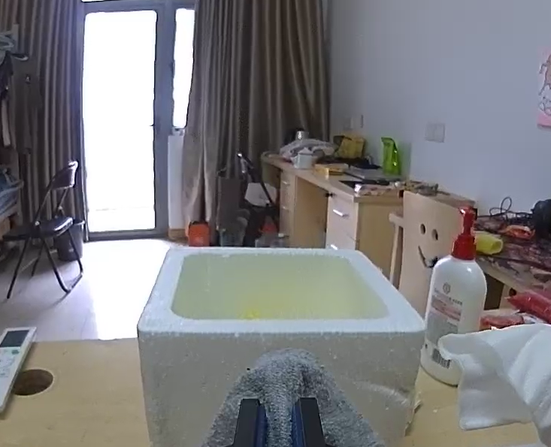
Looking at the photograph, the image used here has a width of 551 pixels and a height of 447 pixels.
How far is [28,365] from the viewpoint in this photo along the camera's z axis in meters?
0.49

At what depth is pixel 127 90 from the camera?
3.63 metres

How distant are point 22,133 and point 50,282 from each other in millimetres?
1237

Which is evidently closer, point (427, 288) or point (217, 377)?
point (217, 377)

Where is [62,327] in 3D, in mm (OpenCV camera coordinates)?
(-1109, 511, 2175)

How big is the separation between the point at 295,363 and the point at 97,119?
153.29 inches

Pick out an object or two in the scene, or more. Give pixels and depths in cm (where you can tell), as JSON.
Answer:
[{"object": "table", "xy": [93, 446], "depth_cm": 36.5}, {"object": "grey sock", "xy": [282, 382], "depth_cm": 12.3}, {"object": "box", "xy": [281, 339]}]

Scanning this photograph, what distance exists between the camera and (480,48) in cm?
182.2

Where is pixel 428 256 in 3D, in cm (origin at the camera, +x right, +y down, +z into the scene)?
(41.7, 8.3, 121.9)

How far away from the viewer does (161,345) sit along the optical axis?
25.5cm

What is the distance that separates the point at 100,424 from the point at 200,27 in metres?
3.57

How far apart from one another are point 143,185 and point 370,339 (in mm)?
3760

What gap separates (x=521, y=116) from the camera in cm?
160.9

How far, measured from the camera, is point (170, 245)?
3677 mm

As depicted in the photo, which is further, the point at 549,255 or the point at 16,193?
the point at 16,193

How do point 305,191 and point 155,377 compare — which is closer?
point 155,377

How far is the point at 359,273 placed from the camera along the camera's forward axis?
0.37 metres

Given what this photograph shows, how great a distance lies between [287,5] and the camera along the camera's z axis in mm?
3567
